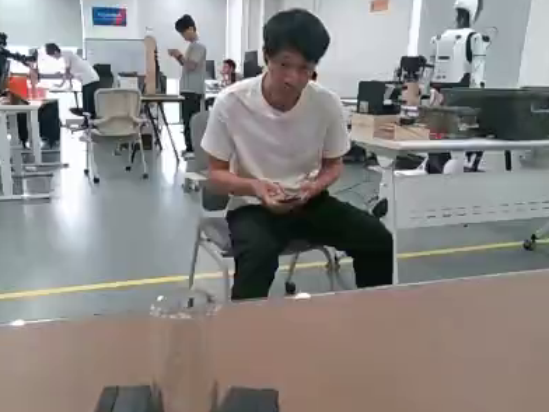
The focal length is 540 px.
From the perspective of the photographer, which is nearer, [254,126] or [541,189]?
[254,126]

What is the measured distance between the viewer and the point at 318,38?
1443 mm

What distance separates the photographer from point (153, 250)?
3.162 m

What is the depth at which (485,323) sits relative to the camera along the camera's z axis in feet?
2.148

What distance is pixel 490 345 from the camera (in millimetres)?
601

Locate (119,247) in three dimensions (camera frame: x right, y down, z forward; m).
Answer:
(-0.925, 0.247, 3.161)

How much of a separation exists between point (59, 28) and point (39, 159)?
5.894ft

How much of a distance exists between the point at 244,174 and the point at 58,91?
4.934 m

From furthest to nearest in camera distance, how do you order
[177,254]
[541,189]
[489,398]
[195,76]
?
1. [195,76]
2. [177,254]
3. [541,189]
4. [489,398]

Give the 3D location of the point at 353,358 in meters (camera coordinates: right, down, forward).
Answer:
(0.080, 0.156, 0.555)

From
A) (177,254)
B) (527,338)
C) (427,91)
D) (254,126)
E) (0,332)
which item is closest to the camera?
(0,332)

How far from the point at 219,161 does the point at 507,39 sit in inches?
143.37

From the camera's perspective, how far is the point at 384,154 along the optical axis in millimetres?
2437

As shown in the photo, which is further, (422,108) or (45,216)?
(45,216)

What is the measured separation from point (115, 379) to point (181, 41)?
21.470ft

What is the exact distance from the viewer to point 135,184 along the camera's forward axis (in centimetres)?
478.2

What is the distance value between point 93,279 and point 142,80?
3678 mm

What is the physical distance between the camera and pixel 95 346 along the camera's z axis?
542 millimetres

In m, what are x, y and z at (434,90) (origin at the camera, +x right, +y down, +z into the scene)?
(1.111, -0.801, 3.976)

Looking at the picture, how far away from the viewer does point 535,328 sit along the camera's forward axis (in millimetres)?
646

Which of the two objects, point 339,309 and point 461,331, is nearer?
point 461,331

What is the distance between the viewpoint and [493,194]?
276.0 centimetres

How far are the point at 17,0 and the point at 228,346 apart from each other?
21.670 feet
